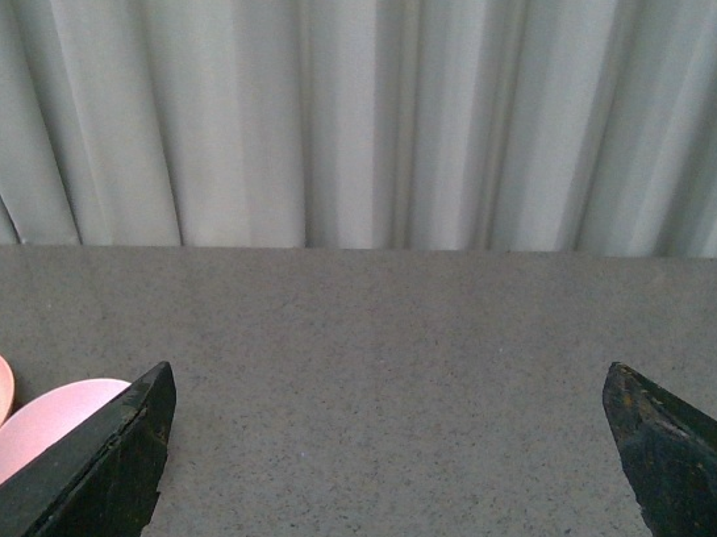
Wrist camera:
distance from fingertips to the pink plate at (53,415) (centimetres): 41.8
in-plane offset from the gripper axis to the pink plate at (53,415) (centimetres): left by 24.0 and down by 25.5
